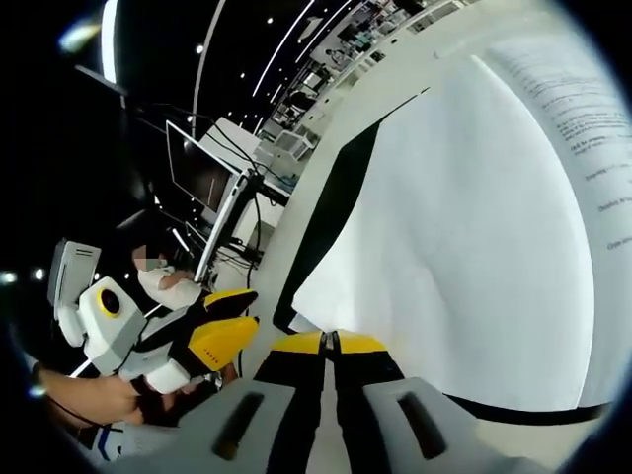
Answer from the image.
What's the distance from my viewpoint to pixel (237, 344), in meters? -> 0.115 m.
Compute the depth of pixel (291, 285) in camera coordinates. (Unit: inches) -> 10.0 in.
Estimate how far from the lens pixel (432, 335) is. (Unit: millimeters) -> 80 mm.
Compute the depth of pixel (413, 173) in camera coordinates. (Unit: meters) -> 0.151 m.
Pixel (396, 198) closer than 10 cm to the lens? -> No.
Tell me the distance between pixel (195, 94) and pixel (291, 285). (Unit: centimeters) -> 379.4 cm.
